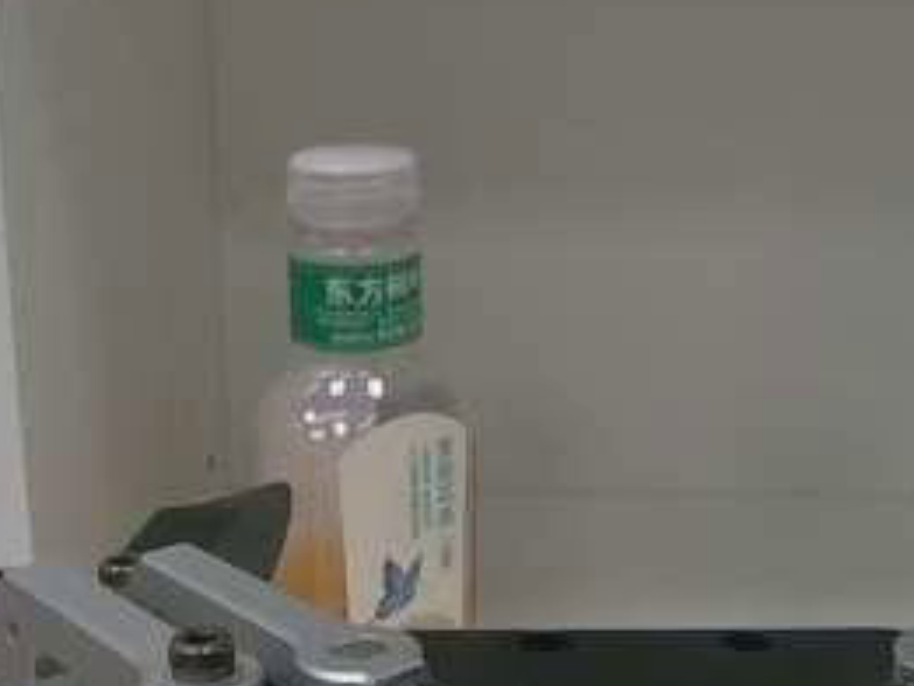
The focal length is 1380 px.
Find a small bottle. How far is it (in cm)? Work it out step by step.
Pixel: (365, 435)
Opposite edges: (271, 385), (442, 385)
Apparent size = 442 - 271 = 171 px
Real size ≈ 5.2 cm
Depth = focal length × real size / apparent size = 1380 × 5.2 / 171 = 42.0 cm
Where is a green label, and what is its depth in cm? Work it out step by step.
Pixel: (348, 306)
Opposite edges: (292, 304), (421, 304)
Apparent size = 421 - 292 = 129 px
Real size ≈ 3.9 cm
Depth = focal length × real size / apparent size = 1380 × 3.9 / 129 = 41.7 cm
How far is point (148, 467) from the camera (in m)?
0.527
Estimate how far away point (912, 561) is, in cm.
59.4
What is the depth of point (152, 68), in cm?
52.7
